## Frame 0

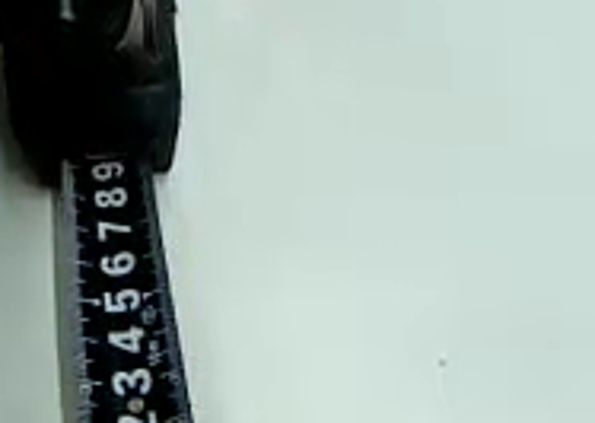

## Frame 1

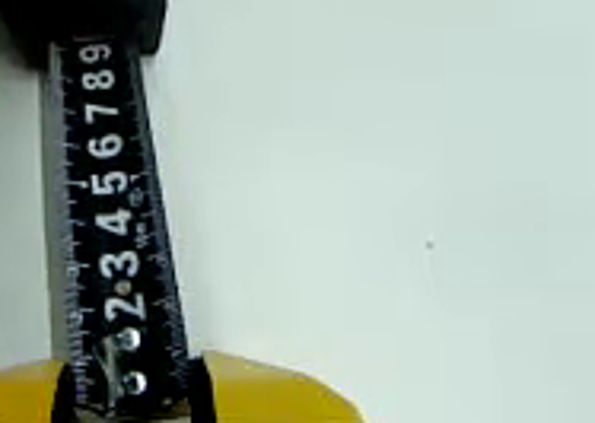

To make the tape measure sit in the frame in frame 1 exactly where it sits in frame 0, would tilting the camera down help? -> no
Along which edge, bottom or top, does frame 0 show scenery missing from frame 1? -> top
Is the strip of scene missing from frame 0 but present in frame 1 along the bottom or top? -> bottom
